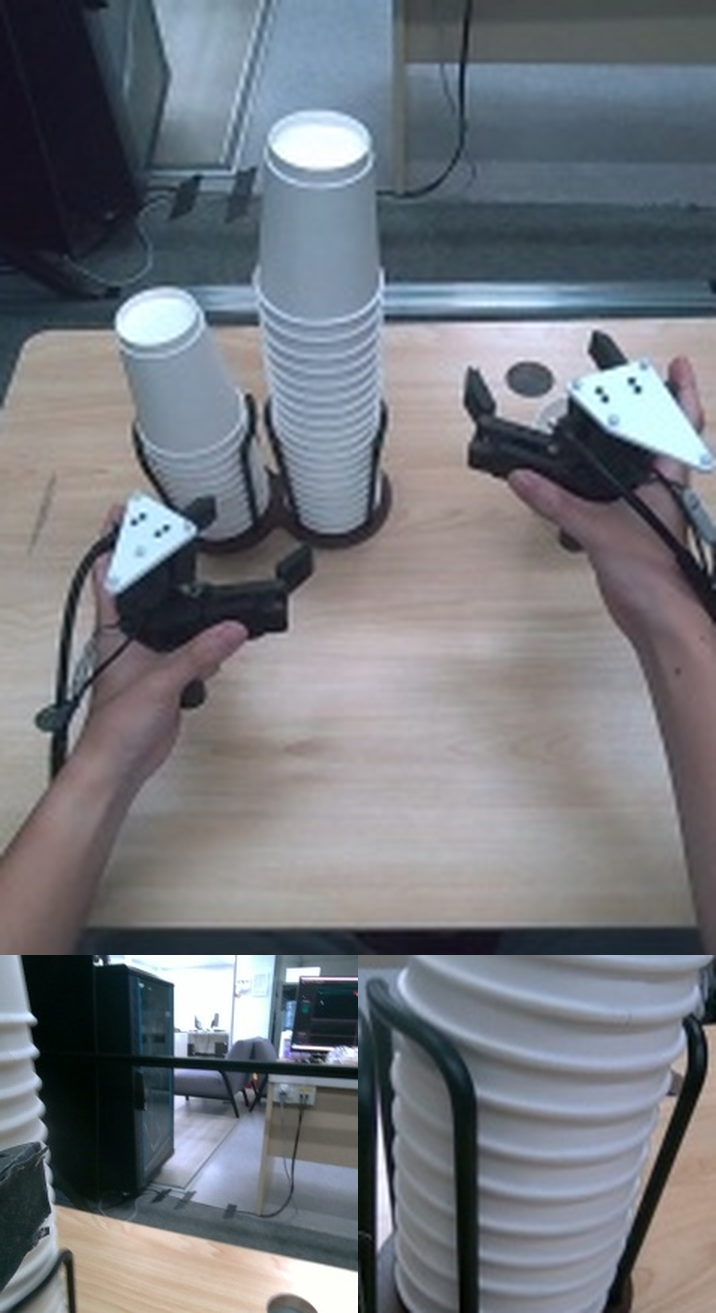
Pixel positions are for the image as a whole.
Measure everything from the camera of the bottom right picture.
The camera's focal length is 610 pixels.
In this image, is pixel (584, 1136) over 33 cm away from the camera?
no

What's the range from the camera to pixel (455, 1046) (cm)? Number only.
16.4

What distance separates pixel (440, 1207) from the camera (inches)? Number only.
7.6

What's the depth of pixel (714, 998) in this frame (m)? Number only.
1.663

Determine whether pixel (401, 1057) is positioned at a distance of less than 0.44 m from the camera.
yes

